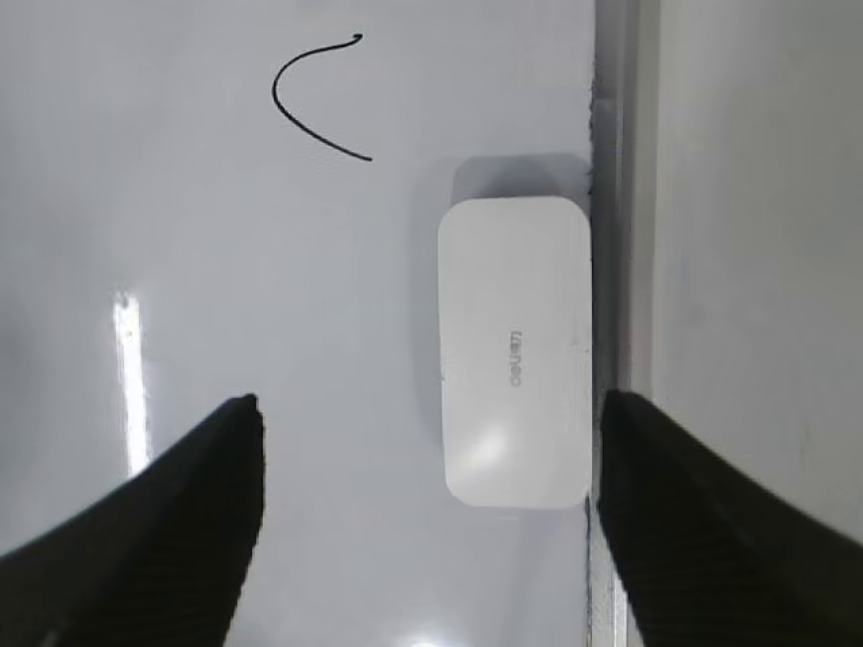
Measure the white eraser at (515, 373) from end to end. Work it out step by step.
True span ≈ 14.1 cm
Edges: (514, 199), (517, 507)
Span in the image = √((517 − 514)² + (507 − 199)²) = 308 px
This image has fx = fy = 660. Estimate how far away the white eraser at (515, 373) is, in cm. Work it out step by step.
Depth = focal length × true span / span in the image = 660 × 14.1 / 308 = 30.2 cm
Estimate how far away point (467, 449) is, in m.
0.31
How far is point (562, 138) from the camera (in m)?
0.29
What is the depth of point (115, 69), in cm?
32.0
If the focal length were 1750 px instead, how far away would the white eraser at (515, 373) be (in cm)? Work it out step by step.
Depth = focal length × true span / span in the image = 1750 × 14.1 / 308 = 80.1 cm
